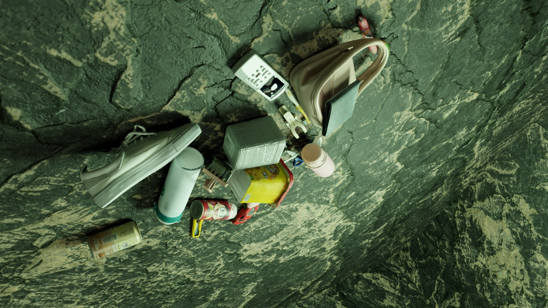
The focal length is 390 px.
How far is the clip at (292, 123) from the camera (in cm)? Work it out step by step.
Edges: (279, 107), (299, 137)
Physical span parallel to the image plane ≈ 8.6 cm
Span in pixels = √((299 − 279)² + (137 − 107)²) = 36 px
Depth = focal length × physical span ÷ span in pixels = 390 × 8.6 ÷ 36 = 93.2 cm
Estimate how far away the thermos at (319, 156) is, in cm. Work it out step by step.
Edges: (315, 136), (331, 174)
Physical span parallel to the image plane ≈ 11.7 cm
Span in pixels = √((331 − 315)² + (174 − 136)²) = 41 px
Depth = focal length × physical span ÷ span in pixels = 390 × 11.7 ÷ 41 = 111.3 cm
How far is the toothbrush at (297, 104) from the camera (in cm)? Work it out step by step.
Edges: (285, 88), (309, 124)
Physical span parallel to the image plane ≈ 10.3 cm
Span in pixels = √((309 − 285)² + (124 − 88)²) = 43 px
Depth = focal length × physical span ÷ span in pixels = 390 × 10.3 ÷ 43 = 93.4 cm
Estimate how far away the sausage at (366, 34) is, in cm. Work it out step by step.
Edges: (360, 15), (375, 54)
Physical span parallel to the image plane ≈ 9.3 cm
Span in pixels = √((375 − 360)² + (54 − 15)²) = 42 px
Depth = focal length × physical span ÷ span in pixels = 390 × 9.3 ÷ 42 = 86.4 cm
